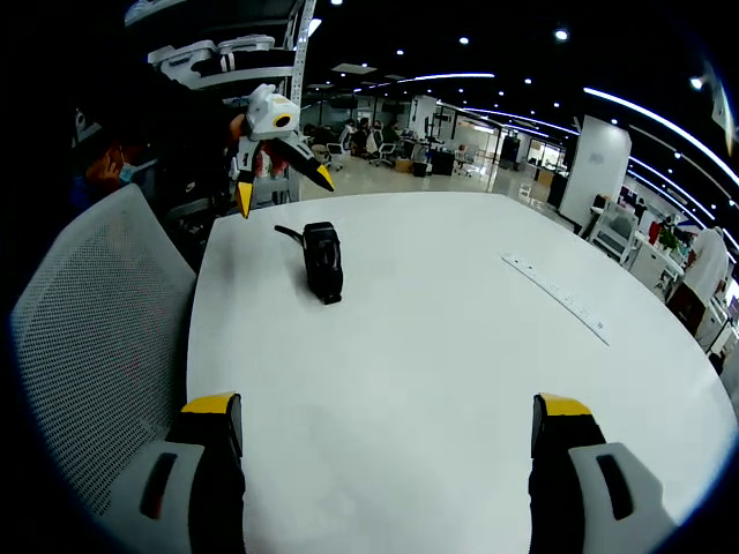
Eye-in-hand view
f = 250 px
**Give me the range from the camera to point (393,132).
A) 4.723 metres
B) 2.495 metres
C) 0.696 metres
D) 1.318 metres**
A

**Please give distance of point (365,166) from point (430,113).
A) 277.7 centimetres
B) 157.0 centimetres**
A

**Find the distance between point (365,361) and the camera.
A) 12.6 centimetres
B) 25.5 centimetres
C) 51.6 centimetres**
B

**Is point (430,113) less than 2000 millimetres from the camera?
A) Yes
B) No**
B

